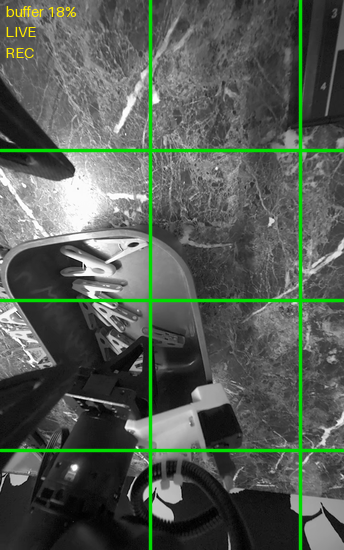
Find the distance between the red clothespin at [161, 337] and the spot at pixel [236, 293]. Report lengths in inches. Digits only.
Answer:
4.4
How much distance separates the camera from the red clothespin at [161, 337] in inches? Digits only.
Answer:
10.3
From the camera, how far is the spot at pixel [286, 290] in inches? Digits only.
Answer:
8.7
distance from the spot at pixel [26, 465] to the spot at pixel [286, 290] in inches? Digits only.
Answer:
28.6
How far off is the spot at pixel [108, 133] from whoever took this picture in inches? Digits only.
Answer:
6.8
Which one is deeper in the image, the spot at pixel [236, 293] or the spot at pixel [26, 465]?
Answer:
spot at pixel [26, 465]
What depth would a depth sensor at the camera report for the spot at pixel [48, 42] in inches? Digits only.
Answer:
5.9
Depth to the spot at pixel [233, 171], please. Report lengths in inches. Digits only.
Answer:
6.8
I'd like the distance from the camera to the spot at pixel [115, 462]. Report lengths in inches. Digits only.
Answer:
6.1
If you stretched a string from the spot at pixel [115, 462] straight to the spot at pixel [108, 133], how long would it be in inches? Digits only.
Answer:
10.9
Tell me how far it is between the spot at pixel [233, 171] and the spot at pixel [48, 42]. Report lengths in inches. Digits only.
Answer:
6.6
